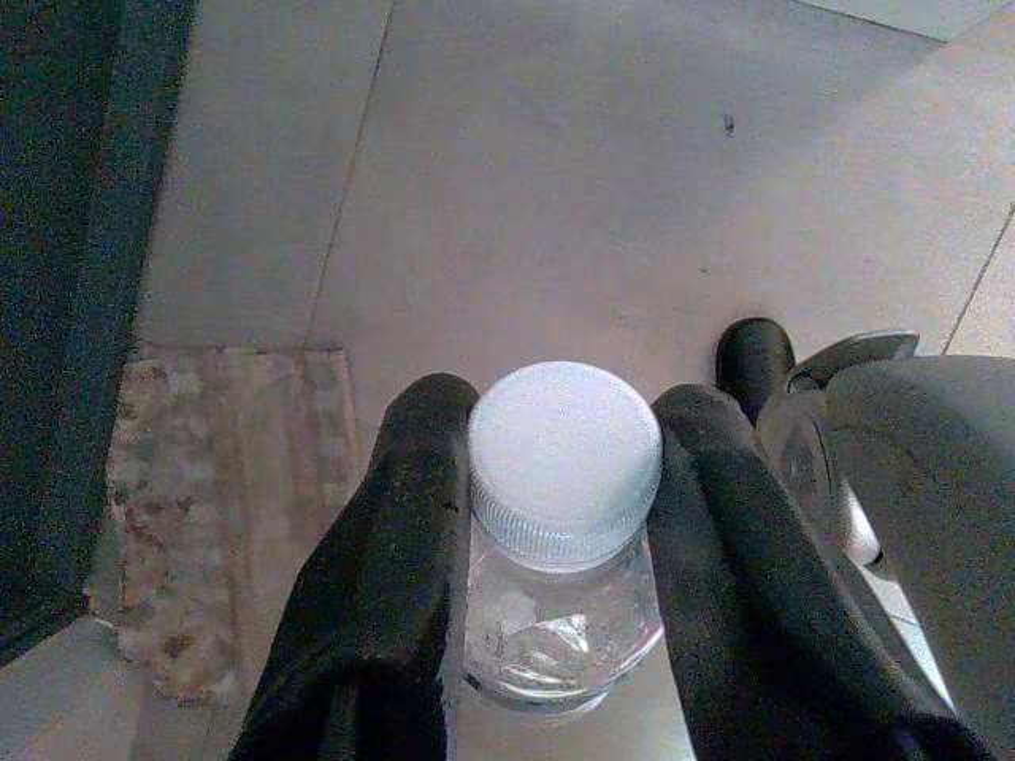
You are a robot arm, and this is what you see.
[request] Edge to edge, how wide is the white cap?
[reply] 2.5 centimeters
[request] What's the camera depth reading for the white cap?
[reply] 8.4 centimeters
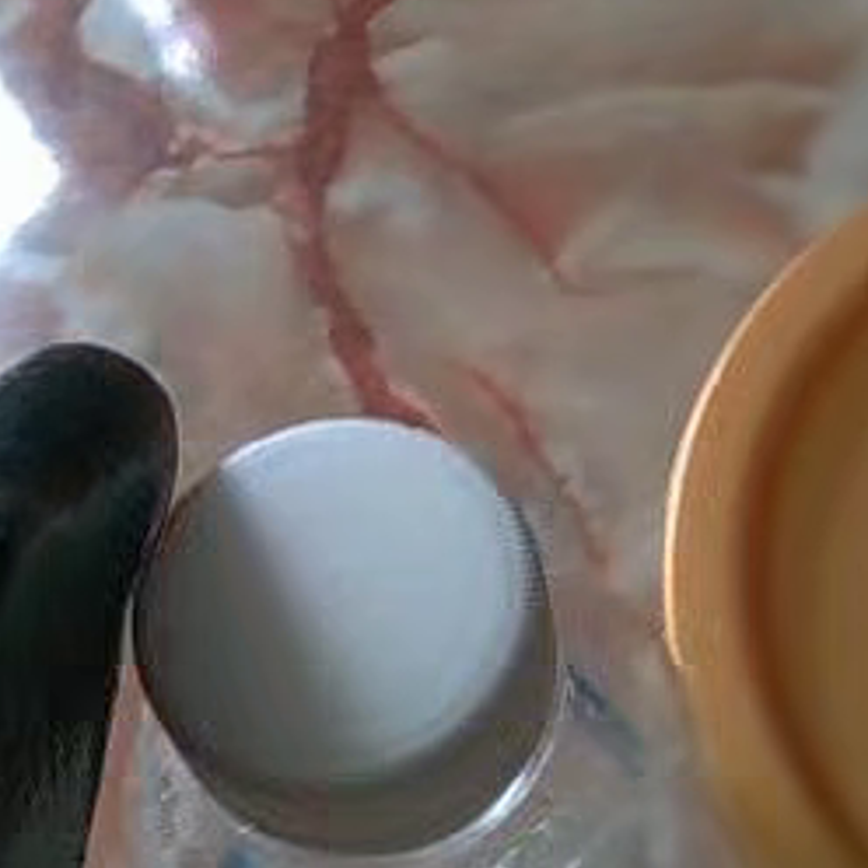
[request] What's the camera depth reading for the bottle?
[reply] 9.4 centimeters
